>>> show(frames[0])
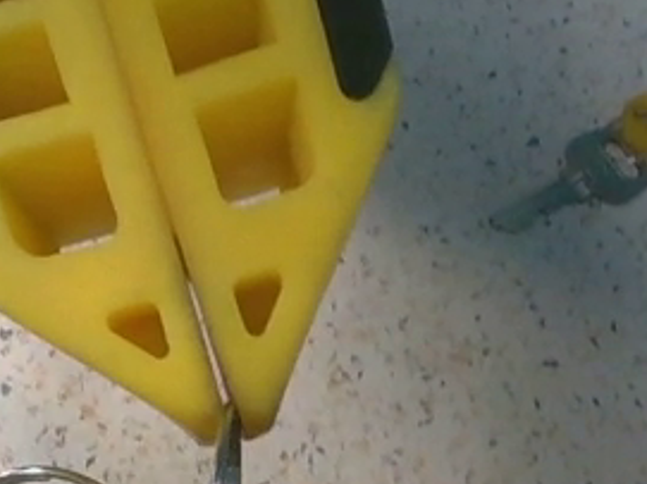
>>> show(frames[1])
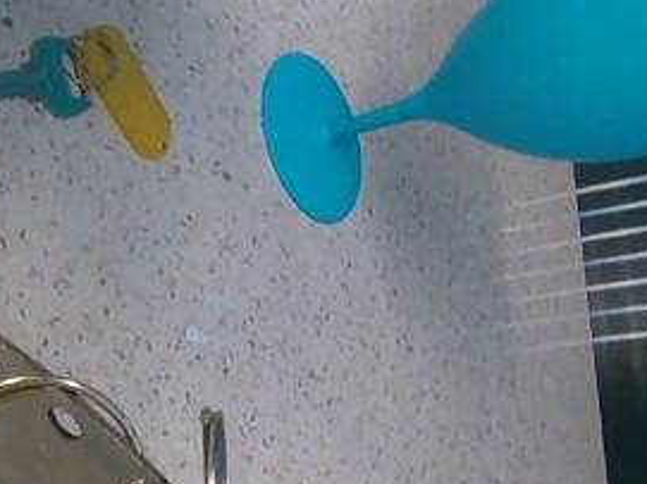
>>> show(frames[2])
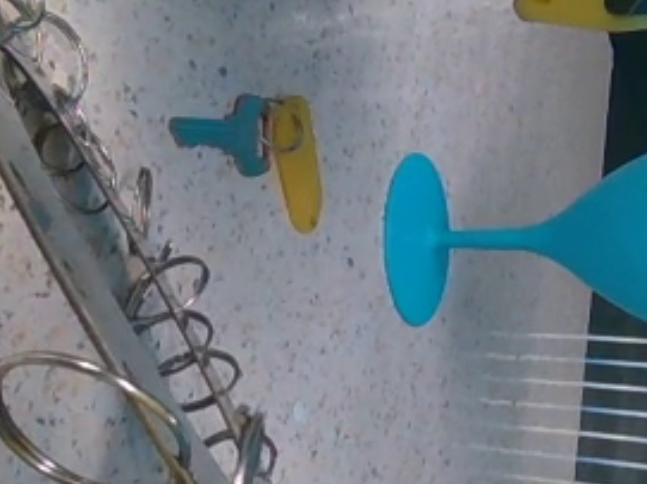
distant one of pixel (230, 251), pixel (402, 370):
pixel (402, 370)
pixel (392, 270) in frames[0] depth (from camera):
28.0 centimetres
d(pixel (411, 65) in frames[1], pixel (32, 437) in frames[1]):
40.8 centimetres
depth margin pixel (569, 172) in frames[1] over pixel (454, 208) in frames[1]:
19.0 centimetres
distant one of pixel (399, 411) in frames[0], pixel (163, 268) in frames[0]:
pixel (399, 411) in frames[0]
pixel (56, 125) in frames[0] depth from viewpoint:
8.8 centimetres
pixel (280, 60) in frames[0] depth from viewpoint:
9.1 centimetres
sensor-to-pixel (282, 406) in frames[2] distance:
30.7 centimetres
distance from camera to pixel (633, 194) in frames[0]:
29.6 centimetres
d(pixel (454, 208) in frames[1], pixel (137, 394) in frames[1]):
27.2 centimetres
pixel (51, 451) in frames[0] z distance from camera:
24.8 centimetres
